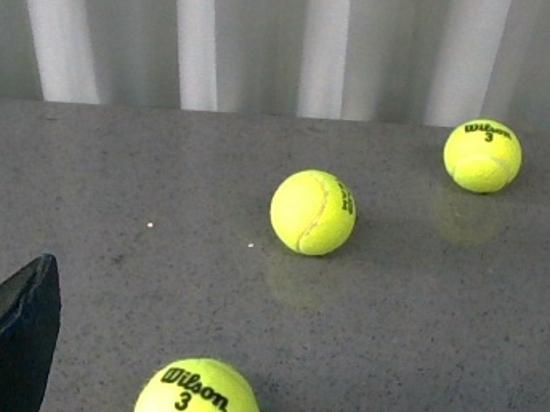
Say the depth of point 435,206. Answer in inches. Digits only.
23.4

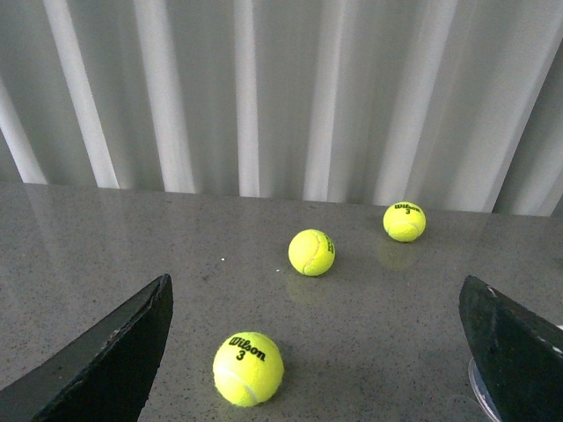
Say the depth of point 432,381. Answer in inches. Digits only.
15.0

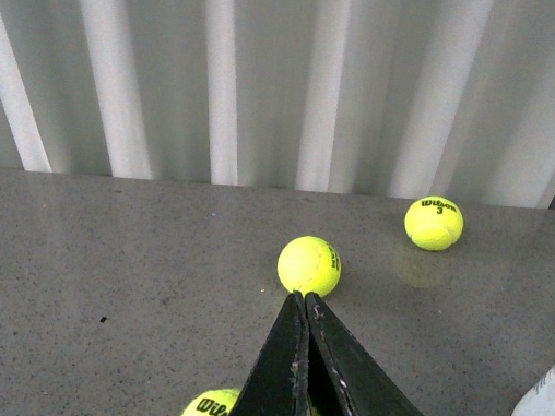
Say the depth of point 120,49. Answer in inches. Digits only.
21.8

